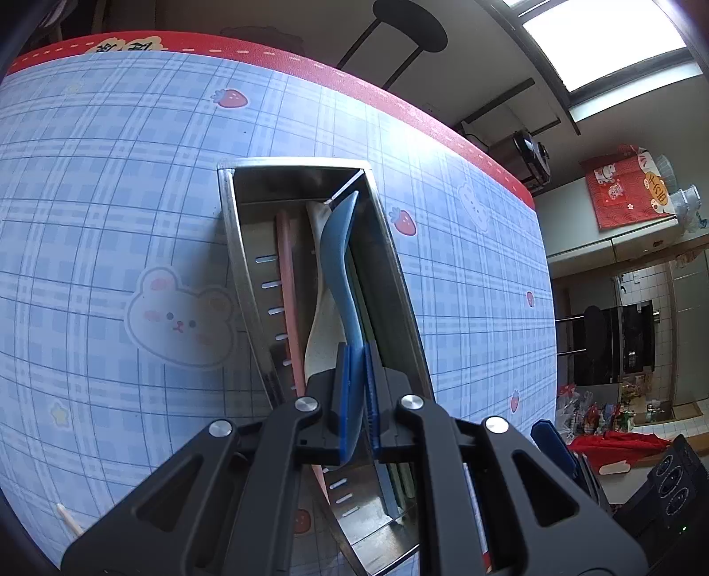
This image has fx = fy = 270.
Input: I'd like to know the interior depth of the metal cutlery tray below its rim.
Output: 0.039 m
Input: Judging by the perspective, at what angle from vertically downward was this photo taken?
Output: 34°
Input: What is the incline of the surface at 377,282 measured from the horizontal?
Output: 84°
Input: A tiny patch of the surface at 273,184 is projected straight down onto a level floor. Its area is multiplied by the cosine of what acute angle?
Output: 84°
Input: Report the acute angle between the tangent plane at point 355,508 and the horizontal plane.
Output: 0°
